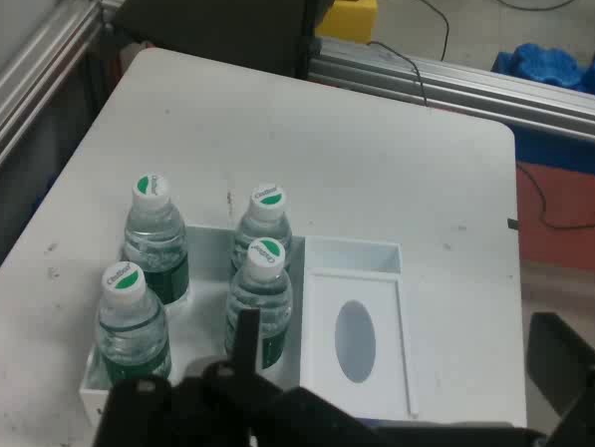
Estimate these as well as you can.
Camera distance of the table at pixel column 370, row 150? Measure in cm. ~86.6 centimeters.
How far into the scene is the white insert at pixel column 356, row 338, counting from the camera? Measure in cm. ~58.2 centimeters.
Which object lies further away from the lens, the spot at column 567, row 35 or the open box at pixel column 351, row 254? The spot at column 567, row 35.
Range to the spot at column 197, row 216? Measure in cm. ~75.7 centimeters.
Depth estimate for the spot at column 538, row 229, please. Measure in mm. ~1524 millimeters.
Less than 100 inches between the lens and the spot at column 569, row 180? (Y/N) Y.
